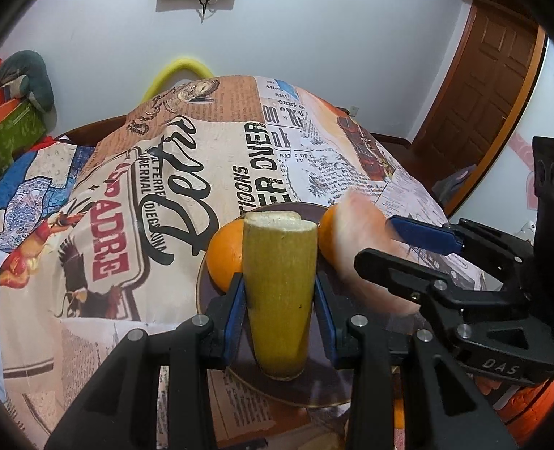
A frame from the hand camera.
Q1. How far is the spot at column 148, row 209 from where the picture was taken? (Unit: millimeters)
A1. approx. 216 millimeters

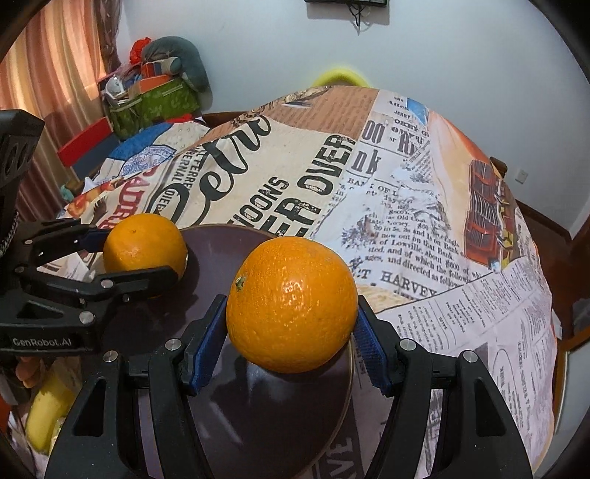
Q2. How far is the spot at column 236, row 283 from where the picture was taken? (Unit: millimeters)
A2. approx. 99 millimeters

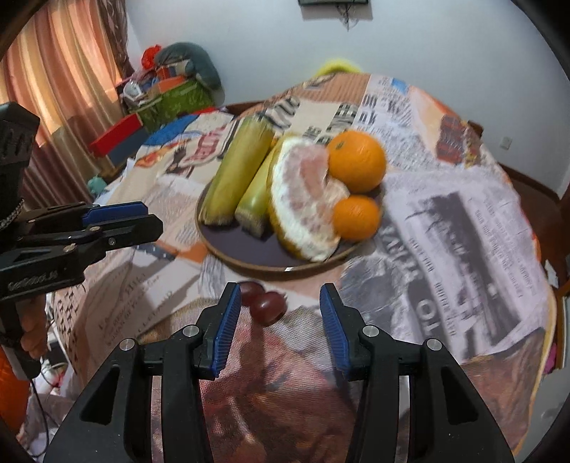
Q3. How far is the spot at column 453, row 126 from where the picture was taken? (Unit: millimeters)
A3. approx. 324 millimeters

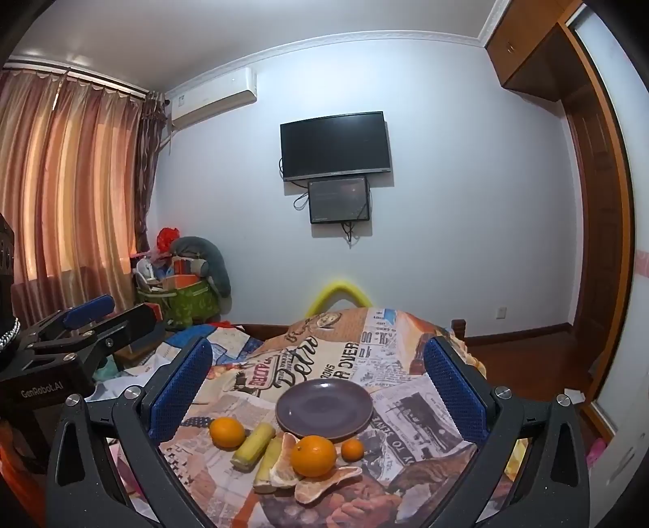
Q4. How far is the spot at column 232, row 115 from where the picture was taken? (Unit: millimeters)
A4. approx. 1711 millimeters

